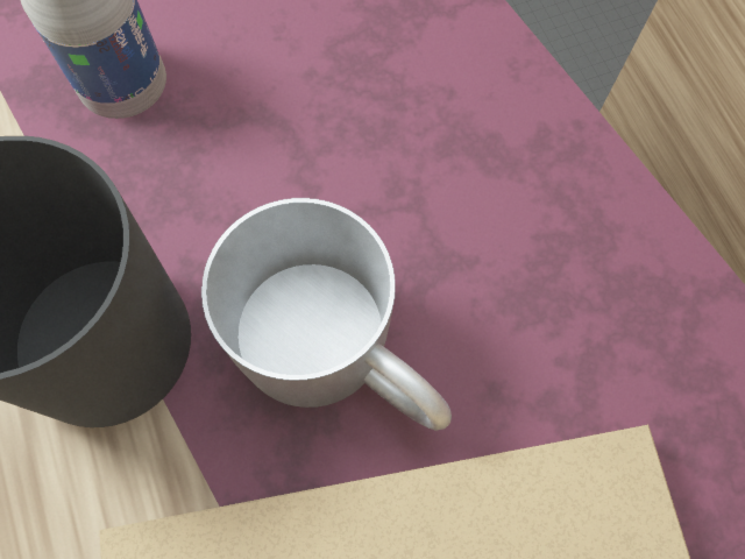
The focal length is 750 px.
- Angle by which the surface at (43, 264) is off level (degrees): 88
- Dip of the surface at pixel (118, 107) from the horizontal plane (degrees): 90
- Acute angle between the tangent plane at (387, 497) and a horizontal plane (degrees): 0
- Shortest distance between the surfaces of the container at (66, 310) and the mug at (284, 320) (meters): 0.018
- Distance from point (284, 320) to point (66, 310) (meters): 0.108
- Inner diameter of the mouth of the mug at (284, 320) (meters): 0.075
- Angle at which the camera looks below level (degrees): 70
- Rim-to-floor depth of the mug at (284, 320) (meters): 0.067
